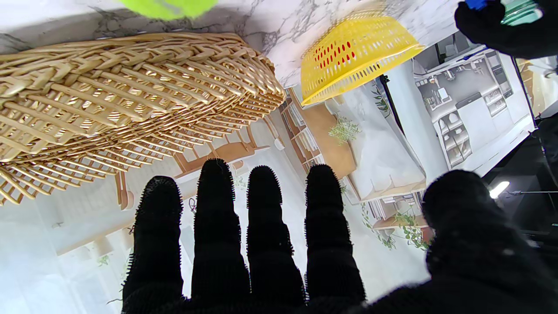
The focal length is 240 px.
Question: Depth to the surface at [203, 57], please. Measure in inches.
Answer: 7.0 inches from the camera.

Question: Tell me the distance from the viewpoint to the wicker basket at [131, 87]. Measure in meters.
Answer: 0.153 meters from the camera.

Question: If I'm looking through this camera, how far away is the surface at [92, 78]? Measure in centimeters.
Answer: Approximately 14.6 centimeters.

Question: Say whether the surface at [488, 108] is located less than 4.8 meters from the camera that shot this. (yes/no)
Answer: Yes.

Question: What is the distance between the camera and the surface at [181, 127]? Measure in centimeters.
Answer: 35.9 centimeters from the camera.

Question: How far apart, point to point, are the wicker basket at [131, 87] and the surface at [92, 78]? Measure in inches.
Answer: Roughly 0.9 inches.

